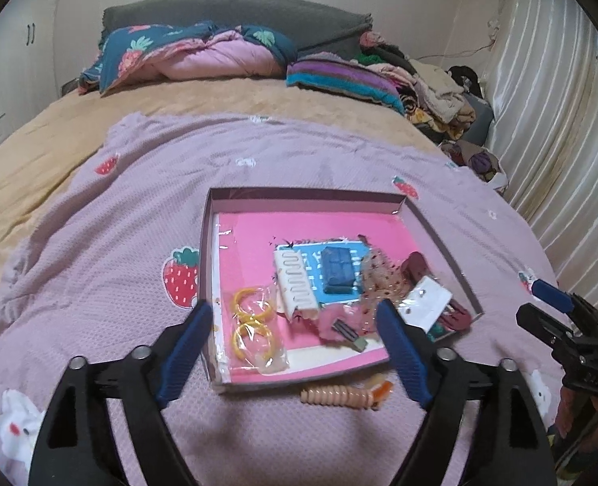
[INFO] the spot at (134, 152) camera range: 345 mm
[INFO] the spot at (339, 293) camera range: 260 mm
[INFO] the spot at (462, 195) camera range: 517 mm
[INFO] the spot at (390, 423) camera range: 168 mm
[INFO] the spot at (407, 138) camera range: 746 mm
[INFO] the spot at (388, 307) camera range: 100 mm
